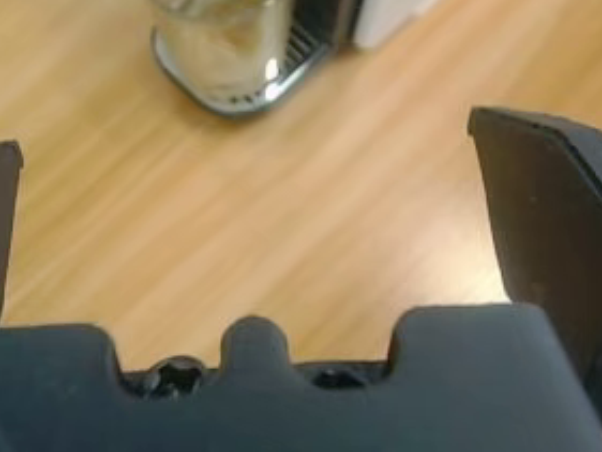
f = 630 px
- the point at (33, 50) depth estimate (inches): 14
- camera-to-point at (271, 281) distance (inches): 13
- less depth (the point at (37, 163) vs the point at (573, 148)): point at (573, 148)
